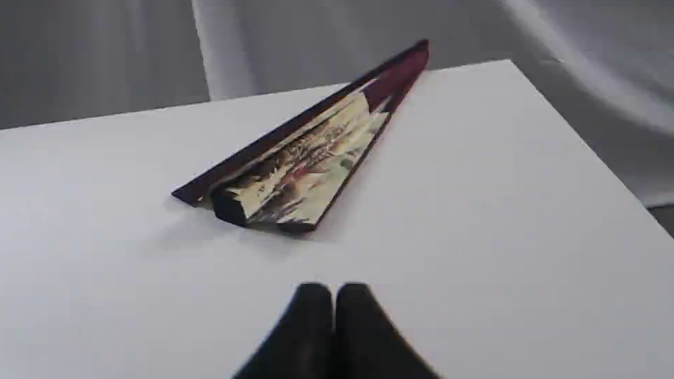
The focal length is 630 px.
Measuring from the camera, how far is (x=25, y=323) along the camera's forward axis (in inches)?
15.61

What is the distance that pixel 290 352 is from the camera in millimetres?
87

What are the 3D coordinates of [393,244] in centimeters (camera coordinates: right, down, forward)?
(3.9, 3.8, 43.6)

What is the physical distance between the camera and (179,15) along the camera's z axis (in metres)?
1.240

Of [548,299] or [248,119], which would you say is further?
[248,119]

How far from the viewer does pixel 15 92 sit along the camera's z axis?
51.80 inches

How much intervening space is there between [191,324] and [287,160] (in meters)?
0.184

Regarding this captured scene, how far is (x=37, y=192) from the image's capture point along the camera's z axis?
0.545 metres

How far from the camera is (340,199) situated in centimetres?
48.9

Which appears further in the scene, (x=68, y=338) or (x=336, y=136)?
(x=336, y=136)

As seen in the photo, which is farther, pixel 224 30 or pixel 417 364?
pixel 224 30

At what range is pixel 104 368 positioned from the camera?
1.191ft

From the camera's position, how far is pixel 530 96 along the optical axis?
23.67 inches

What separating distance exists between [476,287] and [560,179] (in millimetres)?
140

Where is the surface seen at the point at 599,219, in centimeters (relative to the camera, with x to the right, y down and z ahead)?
(18.1, 2.1, 43.6)

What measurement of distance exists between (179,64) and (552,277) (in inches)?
41.19

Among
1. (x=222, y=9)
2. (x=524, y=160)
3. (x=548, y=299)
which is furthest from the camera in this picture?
(x=222, y=9)

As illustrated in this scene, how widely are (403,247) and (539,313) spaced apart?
102 mm

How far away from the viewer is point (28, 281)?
17.07 inches

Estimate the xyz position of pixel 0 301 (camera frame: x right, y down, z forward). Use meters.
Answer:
(-0.223, 0.074, 0.418)

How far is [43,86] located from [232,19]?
425 millimetres

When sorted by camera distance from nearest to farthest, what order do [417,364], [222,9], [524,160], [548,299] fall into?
[417,364] → [548,299] → [524,160] → [222,9]

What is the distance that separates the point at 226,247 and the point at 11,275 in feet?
0.493
